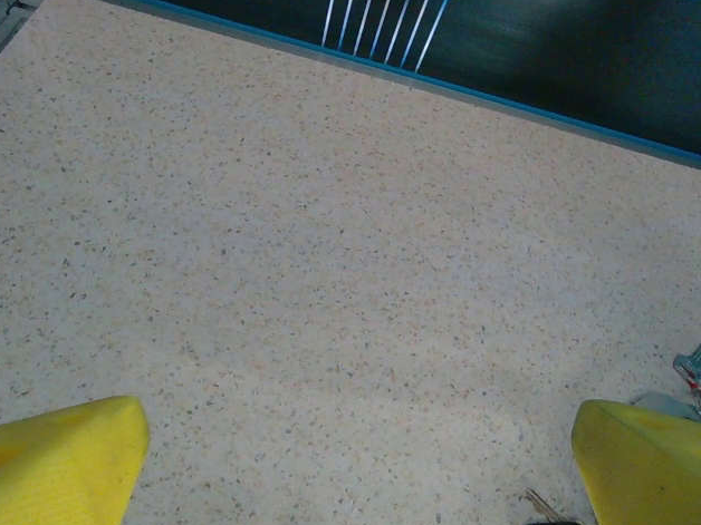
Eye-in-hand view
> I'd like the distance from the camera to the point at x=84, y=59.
381 millimeters
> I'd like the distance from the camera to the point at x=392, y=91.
458 millimeters
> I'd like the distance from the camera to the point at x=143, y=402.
265 millimeters
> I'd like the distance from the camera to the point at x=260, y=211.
350 millimeters
